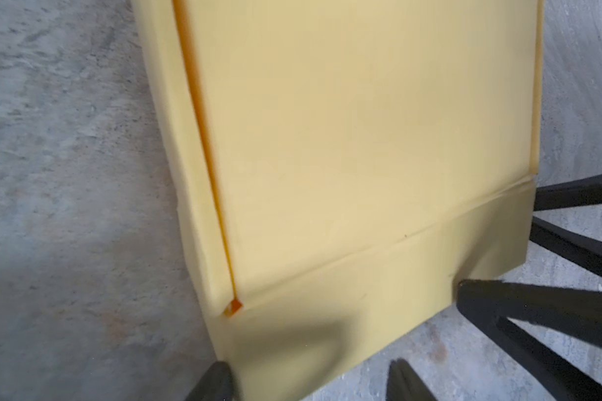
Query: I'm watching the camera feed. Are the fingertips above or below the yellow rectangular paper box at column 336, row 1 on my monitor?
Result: below
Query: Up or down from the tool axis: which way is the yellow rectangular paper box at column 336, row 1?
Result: up
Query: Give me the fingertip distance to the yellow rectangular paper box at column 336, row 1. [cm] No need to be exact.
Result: 10
